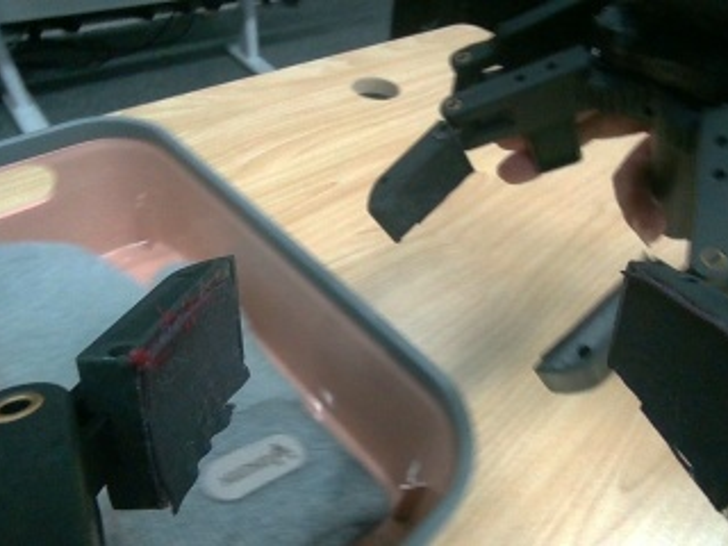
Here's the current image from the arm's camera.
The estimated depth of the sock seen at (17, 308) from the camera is twenty-two centimetres.
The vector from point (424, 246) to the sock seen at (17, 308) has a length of twenty-four centimetres.
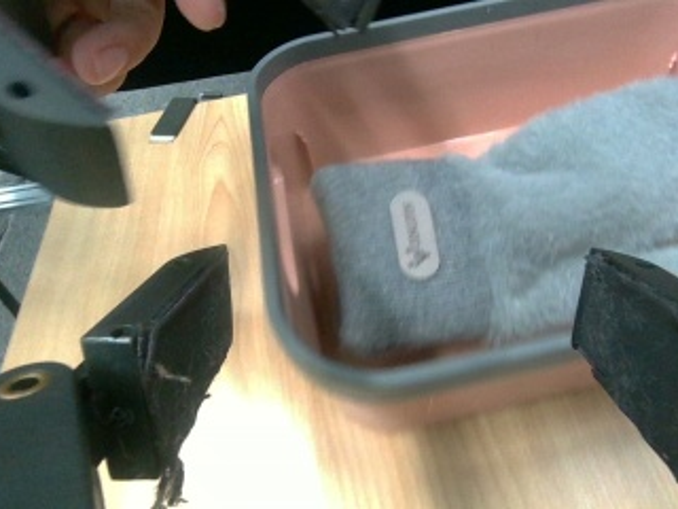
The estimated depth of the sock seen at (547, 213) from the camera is nineteen centimetres.
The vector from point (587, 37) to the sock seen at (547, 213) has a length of fifteen centimetres.
